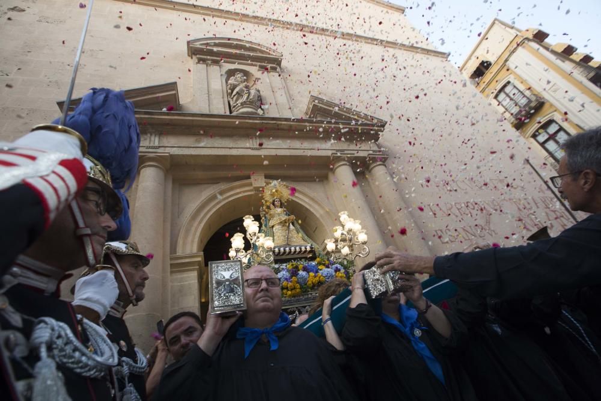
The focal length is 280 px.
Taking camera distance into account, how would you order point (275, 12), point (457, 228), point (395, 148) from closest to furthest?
1. point (457, 228)
2. point (395, 148)
3. point (275, 12)

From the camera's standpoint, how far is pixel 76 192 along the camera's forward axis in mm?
852

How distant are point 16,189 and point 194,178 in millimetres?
6478

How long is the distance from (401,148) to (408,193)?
1953 mm

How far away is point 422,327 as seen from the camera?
2.50 metres

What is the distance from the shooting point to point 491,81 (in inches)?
819

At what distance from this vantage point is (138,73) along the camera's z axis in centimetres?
846

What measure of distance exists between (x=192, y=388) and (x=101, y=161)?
2010mm

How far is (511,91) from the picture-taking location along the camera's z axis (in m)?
19.1

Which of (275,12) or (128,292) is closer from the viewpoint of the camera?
(128,292)

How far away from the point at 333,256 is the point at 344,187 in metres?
1.99

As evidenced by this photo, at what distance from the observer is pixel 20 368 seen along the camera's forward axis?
828mm

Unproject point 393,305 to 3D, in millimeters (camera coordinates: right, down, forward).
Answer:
(862, 971, 2562)

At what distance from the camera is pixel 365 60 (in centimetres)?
1257

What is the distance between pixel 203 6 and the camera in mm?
11305

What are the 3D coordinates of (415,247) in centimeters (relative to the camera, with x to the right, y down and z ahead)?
(270, 110, 646)

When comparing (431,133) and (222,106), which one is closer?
(222,106)

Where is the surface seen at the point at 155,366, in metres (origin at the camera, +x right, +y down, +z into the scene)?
(-1.30, 1.49, 2.49)

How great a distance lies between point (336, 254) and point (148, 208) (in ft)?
13.1

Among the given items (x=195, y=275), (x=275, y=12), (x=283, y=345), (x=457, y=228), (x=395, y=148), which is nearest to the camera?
(x=283, y=345)

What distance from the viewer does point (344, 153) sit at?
303 inches

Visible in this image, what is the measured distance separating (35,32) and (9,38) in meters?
0.72

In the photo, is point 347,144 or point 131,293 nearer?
point 131,293
